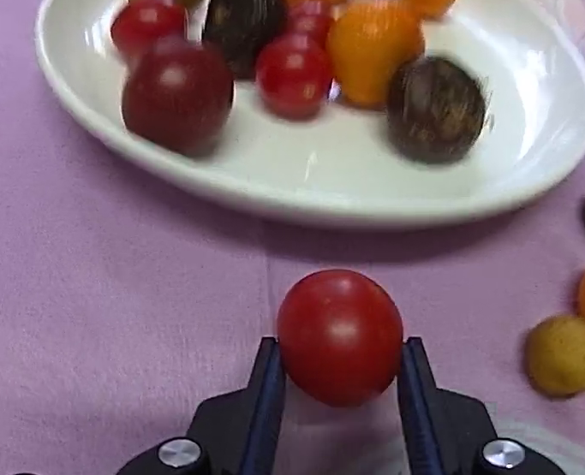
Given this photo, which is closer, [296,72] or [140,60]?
[140,60]

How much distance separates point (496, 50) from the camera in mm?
265

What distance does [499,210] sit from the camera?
15.3cm

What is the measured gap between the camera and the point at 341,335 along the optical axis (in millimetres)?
112

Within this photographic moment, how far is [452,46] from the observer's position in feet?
0.86

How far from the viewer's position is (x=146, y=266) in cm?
16.4

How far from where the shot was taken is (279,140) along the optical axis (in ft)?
0.65

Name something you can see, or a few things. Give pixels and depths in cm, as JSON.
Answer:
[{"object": "tomato", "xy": [340, 335], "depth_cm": 11.2}, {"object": "plate", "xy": [552, 141], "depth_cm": 20.0}]

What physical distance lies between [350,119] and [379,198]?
1.69 inches

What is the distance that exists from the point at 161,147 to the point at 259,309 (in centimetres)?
6.1

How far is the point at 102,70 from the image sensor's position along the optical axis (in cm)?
20.4

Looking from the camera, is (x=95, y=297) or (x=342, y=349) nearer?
(x=342, y=349)

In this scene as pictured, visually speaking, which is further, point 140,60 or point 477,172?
point 477,172

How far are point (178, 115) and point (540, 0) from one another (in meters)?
0.30

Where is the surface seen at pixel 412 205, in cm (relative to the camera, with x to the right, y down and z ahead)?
(3.4, -0.9, 14.7)

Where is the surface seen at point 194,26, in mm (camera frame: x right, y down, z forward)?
(-50, -103, 240)

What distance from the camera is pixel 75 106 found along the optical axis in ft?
0.50

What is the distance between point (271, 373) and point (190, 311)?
55 mm
